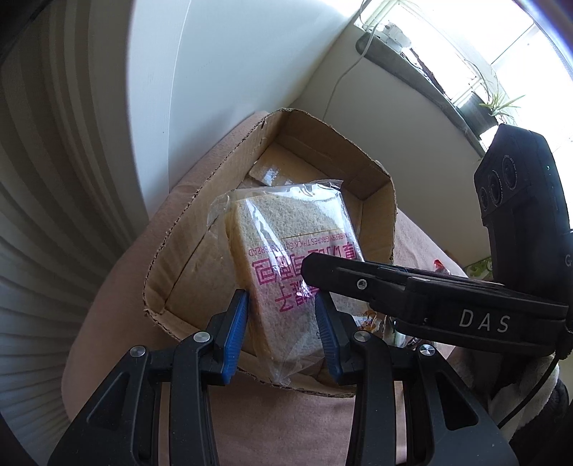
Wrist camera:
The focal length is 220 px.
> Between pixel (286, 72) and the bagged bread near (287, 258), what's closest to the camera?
The bagged bread near (287, 258)
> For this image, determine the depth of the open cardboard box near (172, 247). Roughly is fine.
Roughly 13 centimeters
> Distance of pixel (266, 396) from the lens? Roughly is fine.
Roughly 16 centimeters
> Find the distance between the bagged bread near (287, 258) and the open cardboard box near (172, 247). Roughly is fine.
Roughly 8 centimeters
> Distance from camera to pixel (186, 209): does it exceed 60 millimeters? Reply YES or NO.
YES
